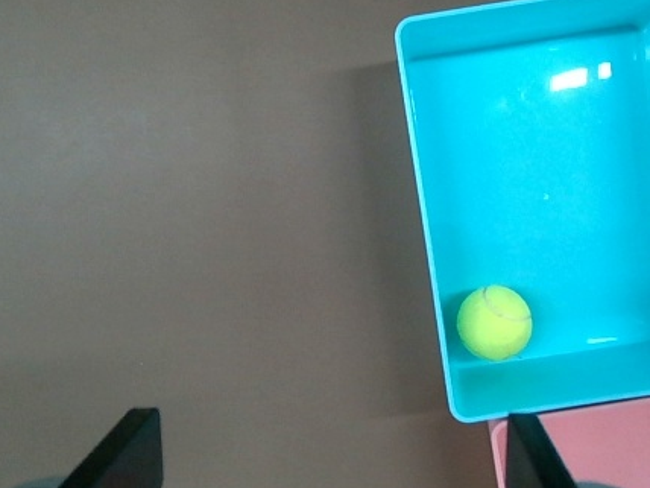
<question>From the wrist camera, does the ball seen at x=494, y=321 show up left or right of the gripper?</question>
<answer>Right.</answer>
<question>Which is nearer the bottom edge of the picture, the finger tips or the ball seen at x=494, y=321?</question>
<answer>The finger tips.</answer>
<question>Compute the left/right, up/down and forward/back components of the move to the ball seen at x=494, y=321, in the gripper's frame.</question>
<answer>Right by 11.5 centimetres; down by 7.4 centimetres; forward by 33.5 centimetres.</answer>
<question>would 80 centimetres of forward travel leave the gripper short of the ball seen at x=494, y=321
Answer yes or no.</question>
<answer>No.</answer>
